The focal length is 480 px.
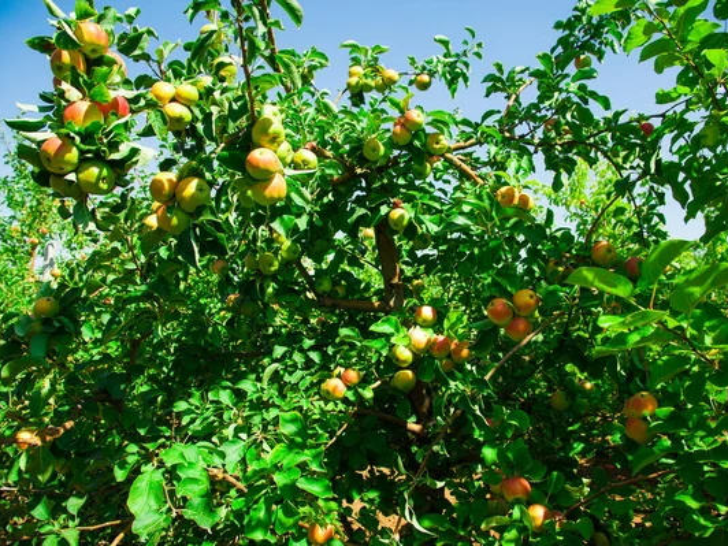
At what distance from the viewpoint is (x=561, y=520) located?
4.98 ft

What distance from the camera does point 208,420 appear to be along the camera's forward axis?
190 centimetres

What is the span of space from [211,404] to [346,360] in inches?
25.1

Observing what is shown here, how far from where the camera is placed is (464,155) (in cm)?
290

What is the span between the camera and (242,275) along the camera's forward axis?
2.58 m

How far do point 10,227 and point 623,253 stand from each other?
302 inches

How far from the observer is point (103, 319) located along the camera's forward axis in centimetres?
204

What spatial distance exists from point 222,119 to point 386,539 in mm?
1559

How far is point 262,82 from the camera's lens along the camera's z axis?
1.33 meters

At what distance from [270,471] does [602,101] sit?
219 centimetres

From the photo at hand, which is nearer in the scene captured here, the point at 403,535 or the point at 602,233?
the point at 403,535

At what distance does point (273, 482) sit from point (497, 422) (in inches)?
32.6

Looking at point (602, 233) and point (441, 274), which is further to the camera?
point (602, 233)

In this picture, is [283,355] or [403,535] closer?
[403,535]

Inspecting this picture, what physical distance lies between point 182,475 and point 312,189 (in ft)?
4.14

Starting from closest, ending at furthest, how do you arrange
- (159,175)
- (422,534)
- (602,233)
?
(159,175) < (422,534) < (602,233)

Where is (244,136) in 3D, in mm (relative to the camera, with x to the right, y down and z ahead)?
(-347, -397, 1386)

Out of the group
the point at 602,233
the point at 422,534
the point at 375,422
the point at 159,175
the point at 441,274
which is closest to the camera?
the point at 159,175

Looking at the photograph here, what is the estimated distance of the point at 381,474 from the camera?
8.44ft

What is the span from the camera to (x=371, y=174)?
243 cm

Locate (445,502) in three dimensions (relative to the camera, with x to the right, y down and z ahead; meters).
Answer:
(0.39, 1.10, 2.29)

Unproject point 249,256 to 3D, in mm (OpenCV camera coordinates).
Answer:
(-532, -77, 2226)

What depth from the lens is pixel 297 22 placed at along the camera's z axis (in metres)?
1.33
